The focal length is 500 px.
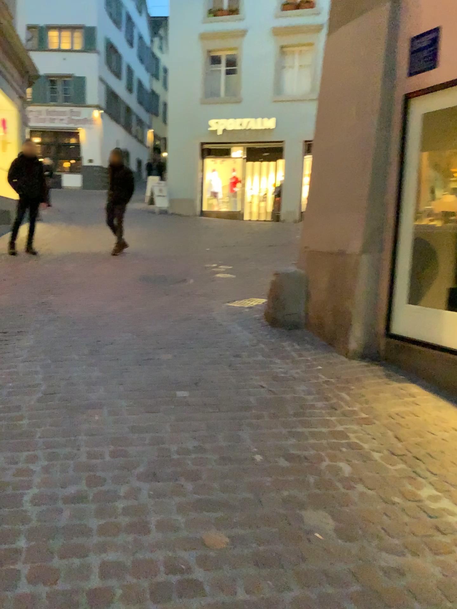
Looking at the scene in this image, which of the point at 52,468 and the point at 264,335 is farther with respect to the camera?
the point at 264,335

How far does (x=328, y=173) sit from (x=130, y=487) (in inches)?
125

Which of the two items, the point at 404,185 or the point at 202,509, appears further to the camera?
the point at 404,185

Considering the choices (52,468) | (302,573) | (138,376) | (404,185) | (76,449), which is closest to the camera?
(302,573)

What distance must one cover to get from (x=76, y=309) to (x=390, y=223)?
9.17ft

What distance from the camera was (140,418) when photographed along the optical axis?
265 centimetres

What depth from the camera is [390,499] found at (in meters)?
2.17

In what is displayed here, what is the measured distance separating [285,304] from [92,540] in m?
3.15

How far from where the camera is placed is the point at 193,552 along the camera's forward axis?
1.73 metres

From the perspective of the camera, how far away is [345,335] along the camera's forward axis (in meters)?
4.03

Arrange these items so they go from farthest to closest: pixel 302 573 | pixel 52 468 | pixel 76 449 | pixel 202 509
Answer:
1. pixel 76 449
2. pixel 52 468
3. pixel 202 509
4. pixel 302 573

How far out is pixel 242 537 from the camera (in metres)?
1.83

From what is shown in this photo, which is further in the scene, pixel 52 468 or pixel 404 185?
pixel 404 185

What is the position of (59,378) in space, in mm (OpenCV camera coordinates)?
(-1025, 491, 3074)

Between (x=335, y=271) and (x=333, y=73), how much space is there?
1.69 meters

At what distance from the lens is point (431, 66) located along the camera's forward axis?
3.53 m

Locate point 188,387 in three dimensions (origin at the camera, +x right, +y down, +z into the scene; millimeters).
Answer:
(-243, 553, 3098)

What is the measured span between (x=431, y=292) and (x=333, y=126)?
5.29 feet

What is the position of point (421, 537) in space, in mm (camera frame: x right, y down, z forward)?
(746, 925, 1943)

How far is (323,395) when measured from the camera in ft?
10.5

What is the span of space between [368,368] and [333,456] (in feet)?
4.60

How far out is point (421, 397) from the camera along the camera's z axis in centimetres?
326

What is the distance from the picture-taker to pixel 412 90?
143 inches
